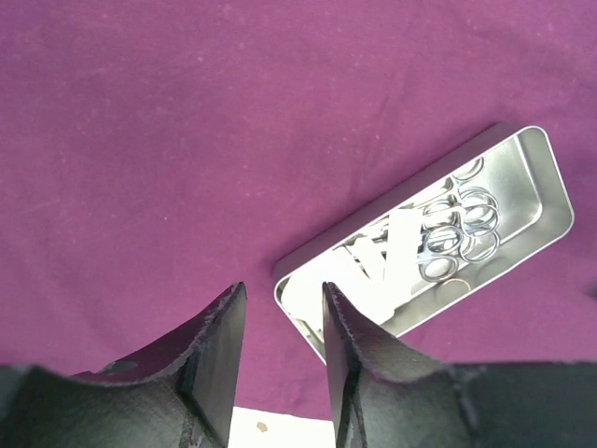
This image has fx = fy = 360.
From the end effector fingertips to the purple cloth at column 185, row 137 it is 13 cm.
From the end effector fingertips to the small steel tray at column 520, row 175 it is 21 cm.
